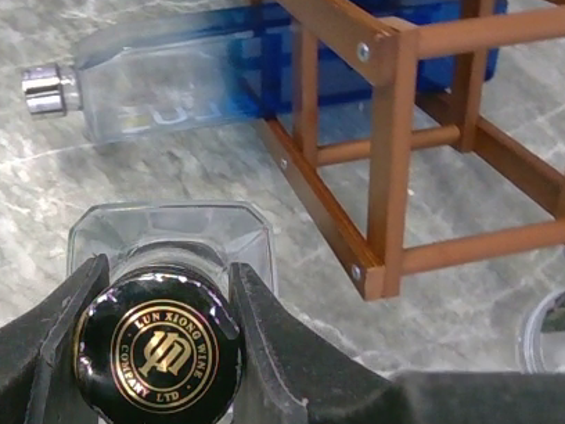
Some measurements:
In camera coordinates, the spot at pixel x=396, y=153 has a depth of 25.4 centimeters.
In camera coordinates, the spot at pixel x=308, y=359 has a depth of 8.4 centimeters.
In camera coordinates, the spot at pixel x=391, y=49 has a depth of 23.0 centimeters.
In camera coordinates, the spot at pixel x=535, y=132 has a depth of 51.5 centimeters.
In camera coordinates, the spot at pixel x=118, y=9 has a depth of 46.1 centimeters.
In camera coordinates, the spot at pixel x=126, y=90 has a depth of 35.1 centimeters.
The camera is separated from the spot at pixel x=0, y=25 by 43.6 centimeters.
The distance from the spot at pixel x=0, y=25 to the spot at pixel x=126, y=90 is 16.8 centimeters.
